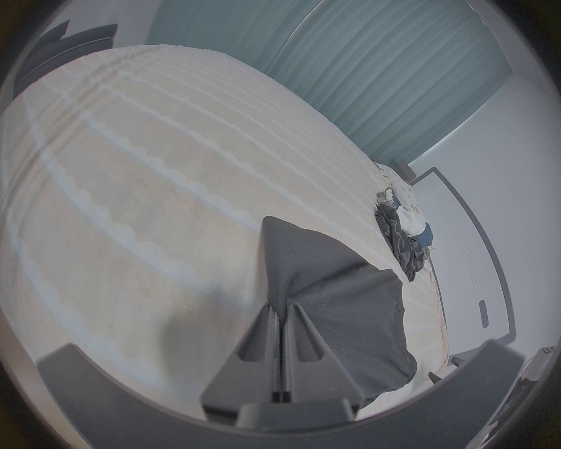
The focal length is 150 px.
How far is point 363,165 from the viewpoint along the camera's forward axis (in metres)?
0.730

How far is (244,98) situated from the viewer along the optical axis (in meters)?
0.328

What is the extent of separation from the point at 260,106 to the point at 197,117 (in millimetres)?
239

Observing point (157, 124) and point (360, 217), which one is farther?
point (360, 217)

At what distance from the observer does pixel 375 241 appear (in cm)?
32.9

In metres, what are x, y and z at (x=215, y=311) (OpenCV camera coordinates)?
(-0.049, 0.066, 0.100)

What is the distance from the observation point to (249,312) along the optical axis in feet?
0.375

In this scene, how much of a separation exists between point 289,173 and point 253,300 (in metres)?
0.203

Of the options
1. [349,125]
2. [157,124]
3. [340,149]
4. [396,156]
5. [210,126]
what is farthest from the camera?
[396,156]

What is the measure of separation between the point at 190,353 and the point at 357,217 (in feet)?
1.183

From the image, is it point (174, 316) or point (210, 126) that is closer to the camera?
point (174, 316)

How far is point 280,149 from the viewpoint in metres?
0.276

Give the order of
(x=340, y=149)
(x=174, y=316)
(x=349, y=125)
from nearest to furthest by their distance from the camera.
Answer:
1. (x=174, y=316)
2. (x=340, y=149)
3. (x=349, y=125)

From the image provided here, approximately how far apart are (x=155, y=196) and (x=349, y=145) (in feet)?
3.326

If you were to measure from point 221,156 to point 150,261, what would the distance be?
0.150 metres

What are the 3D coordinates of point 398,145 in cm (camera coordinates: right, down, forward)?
(124.8, -83.5, 122.6)

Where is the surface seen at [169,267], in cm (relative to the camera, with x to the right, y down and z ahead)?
(-8.3, 3.2, 9.7)

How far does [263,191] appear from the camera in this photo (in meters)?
0.195

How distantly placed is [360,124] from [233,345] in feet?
5.624

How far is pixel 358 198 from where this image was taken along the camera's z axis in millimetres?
388

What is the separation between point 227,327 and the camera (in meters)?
0.099

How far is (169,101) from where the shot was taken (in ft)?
0.570

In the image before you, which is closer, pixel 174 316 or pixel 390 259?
pixel 174 316
